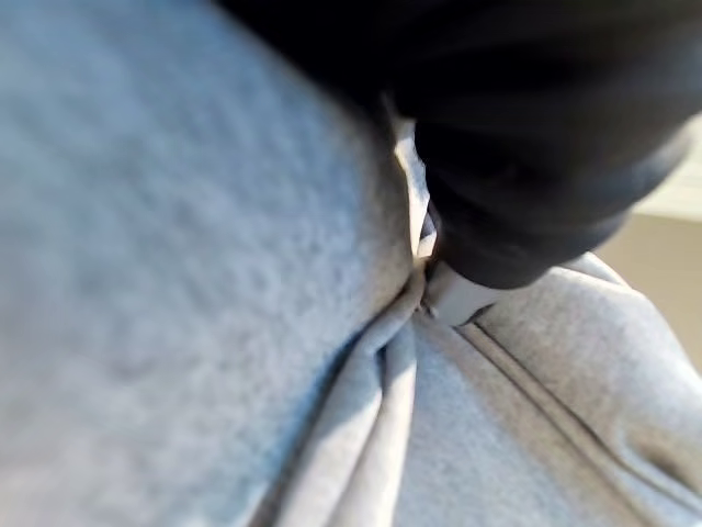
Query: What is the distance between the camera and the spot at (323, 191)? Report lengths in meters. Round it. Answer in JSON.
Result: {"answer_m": 0.06}
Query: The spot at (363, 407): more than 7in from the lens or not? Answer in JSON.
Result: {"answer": false}
